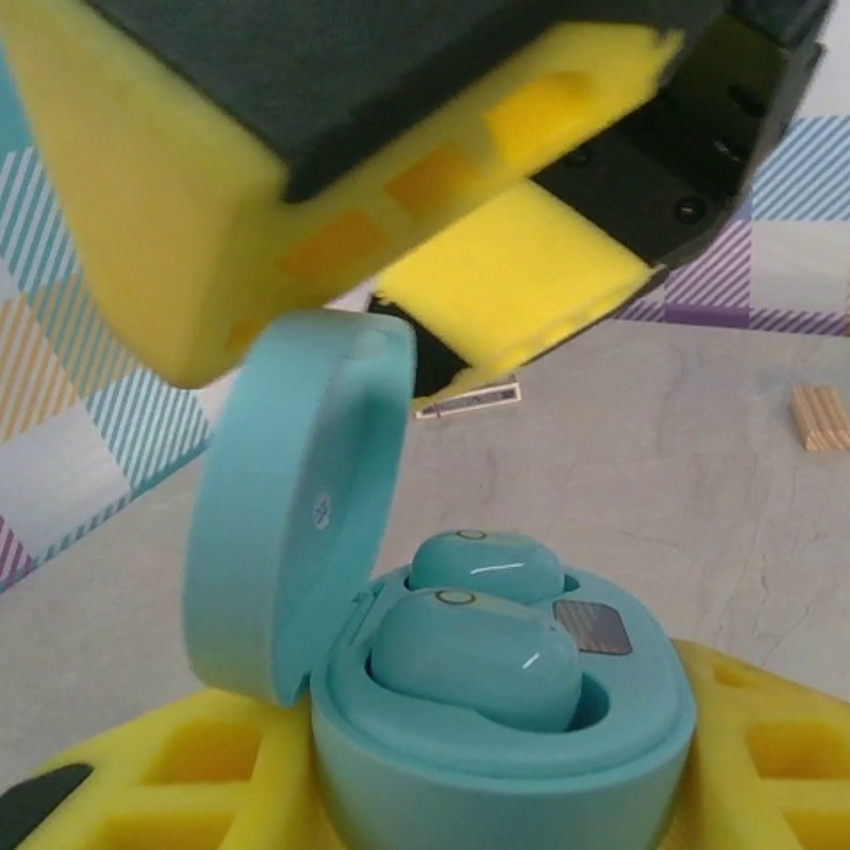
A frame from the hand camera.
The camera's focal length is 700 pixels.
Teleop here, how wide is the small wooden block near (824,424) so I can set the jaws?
Roughly 3cm.
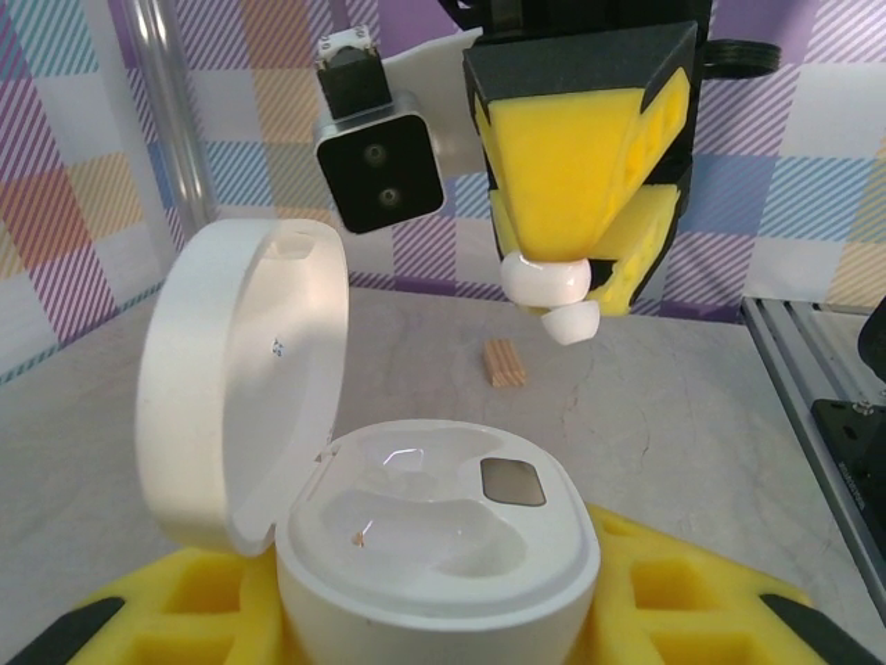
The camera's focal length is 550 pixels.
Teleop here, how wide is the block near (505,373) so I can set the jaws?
Roughly 3cm.
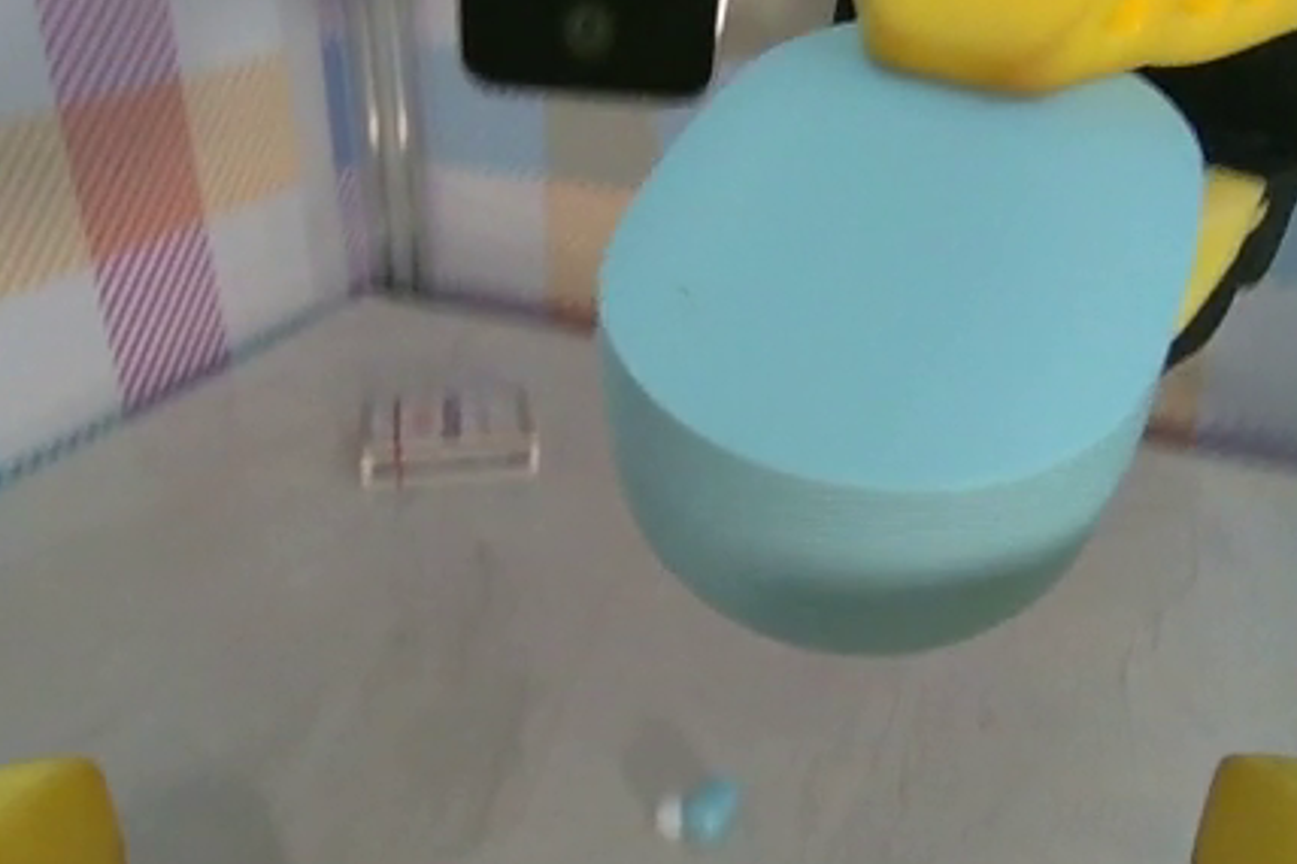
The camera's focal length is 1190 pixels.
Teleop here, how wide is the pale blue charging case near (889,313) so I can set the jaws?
Roughly 4cm.
